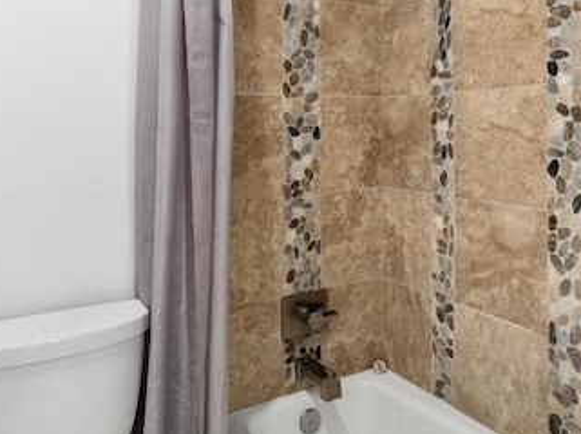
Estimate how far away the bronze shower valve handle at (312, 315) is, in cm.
168.1
